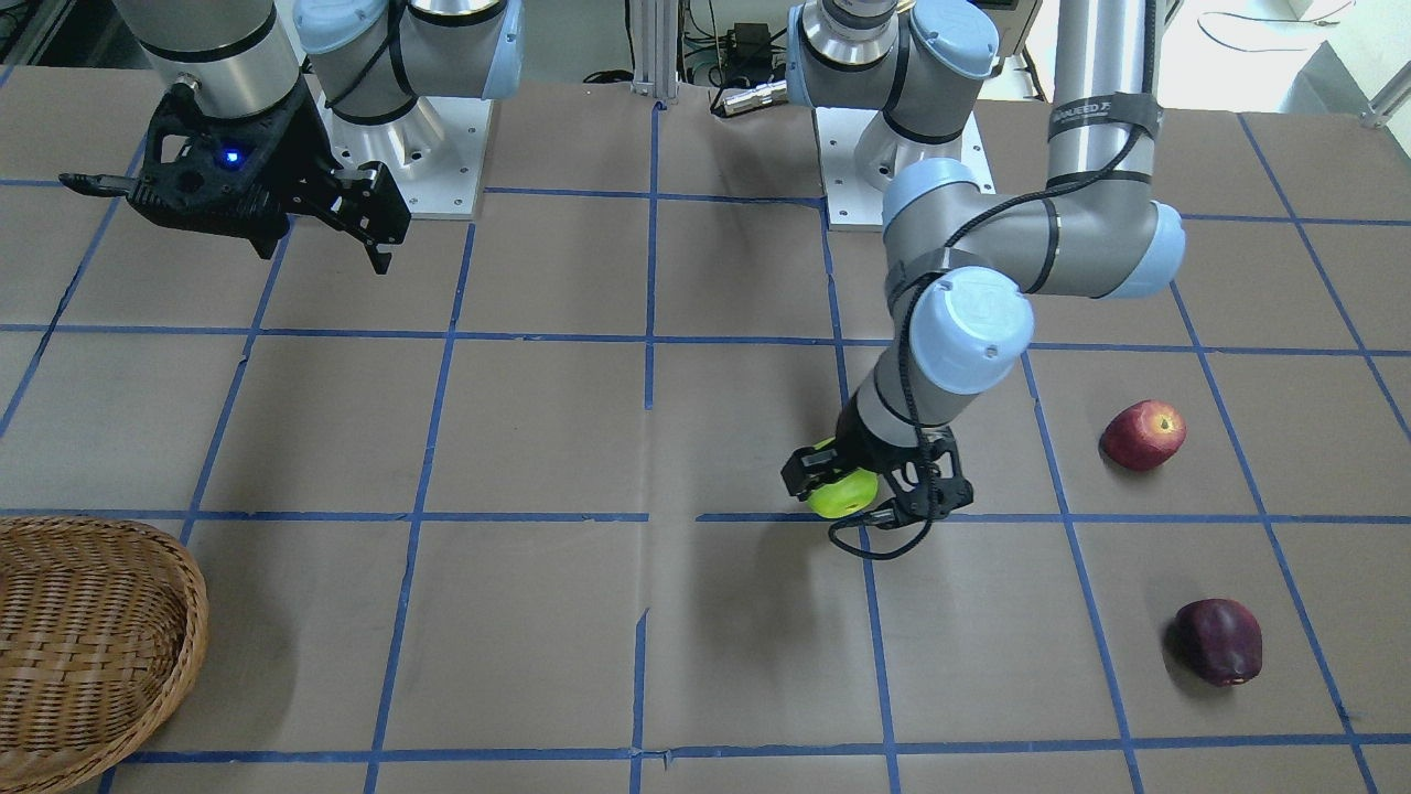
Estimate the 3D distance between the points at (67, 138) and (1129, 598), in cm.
151.7
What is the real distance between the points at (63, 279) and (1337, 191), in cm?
179.3
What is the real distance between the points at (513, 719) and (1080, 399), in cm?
75.3
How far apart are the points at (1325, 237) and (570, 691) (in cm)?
120.9
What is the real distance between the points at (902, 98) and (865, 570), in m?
0.579
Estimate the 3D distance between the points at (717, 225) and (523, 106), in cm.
36.6
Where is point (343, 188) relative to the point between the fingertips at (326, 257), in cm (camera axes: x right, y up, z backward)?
5.2, 3.3, 8.2
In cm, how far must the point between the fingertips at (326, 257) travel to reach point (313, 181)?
10.3
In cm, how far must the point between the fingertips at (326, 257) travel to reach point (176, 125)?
17.7
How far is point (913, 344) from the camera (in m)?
0.530
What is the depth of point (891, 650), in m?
0.796
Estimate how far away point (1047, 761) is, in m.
0.748
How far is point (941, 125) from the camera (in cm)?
99.8
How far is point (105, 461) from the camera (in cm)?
85.7
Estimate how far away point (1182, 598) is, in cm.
83.3
